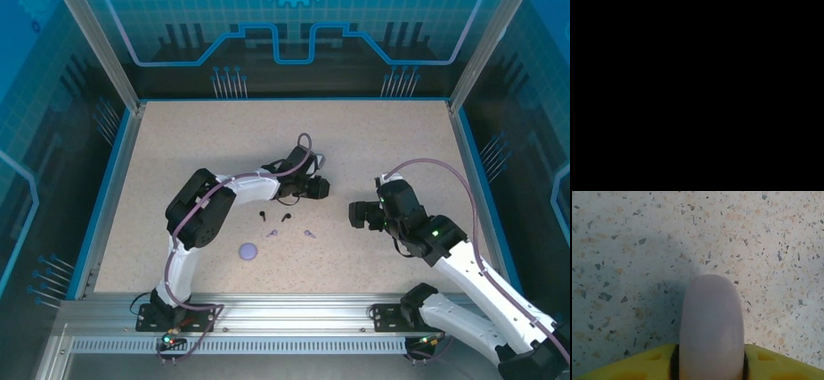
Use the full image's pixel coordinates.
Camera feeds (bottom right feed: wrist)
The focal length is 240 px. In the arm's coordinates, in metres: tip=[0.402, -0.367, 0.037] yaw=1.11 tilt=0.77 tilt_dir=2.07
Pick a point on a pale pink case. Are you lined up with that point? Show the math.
Pale pink case: pixel (711, 325)
Spot straight below the gripper: (708, 356)
Offset right in the image: about -0.008 m
Offset up in the image: about 0.014 m
Image right, in the arm's axes = (cos(yaw), sin(yaw)) = (cos(1.11), sin(1.11)) = (0.445, 0.896)
Image up, in the arm's axes = (-sin(yaw), cos(yaw)) = (-0.896, 0.445)
Move = offset right * image right + offset up * image up = -0.008 * (0.445, 0.896) + 0.014 * (-0.896, 0.445) = (-0.016, -0.001) m
Goal = tip + move = (0.402, -0.367) + (-0.016, -0.001) = (0.386, -0.368) m
Length of the move = sqrt((-0.016)^2 + (-0.001)^2) = 0.016 m
Lined up (within 0.02 m)? 0.016 < 0.02, so yes
